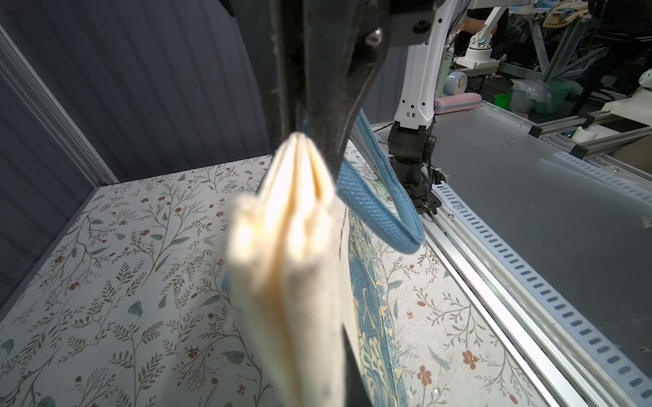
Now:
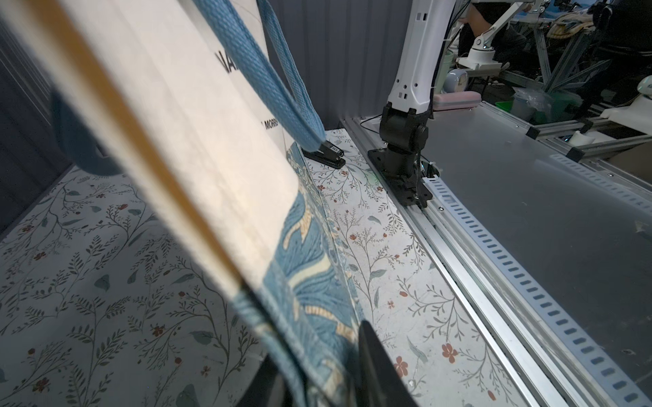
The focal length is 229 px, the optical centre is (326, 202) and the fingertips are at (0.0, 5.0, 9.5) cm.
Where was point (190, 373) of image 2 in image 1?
[227, 392]
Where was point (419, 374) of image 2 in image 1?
[443, 382]
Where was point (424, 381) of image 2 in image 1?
[448, 389]
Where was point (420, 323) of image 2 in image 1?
[440, 332]
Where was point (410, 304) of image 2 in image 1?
[428, 313]
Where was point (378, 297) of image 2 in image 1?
[397, 308]
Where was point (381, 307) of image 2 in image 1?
[401, 318]
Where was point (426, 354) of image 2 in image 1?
[447, 362]
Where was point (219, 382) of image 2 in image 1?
[255, 399]
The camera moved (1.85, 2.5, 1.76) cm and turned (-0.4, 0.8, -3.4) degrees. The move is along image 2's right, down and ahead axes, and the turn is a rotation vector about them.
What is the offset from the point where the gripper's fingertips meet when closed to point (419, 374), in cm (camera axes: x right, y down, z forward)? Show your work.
In image 1: (443, 382)
Lens distortion: small, but non-square pixels can throw off triangulation
Depth ~ 26.2 cm
Right of the camera ~ 10.7 cm
Down from the camera ~ 18.5 cm
Offset = (right, down, depth) - fingertips = (10.7, 18.5, 26.2) - (0.0, 5.0, 9.5) = (10.7, 13.5, 16.7) cm
Would closing now pinch that exact spot? no
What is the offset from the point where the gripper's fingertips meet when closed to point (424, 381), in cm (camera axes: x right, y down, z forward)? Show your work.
In image 1: (448, 389)
Lens distortion: small, but non-square pixels can throw off triangulation
Depth ~ 25.7 cm
Right of the camera ~ 11.1 cm
Down from the camera ~ 18.9 cm
Offset = (right, down, depth) - fingertips = (11.1, 18.9, 25.7) - (0.0, 5.0, 9.5) = (11.1, 13.9, 16.2) cm
Would closing now pinch that exact spot? no
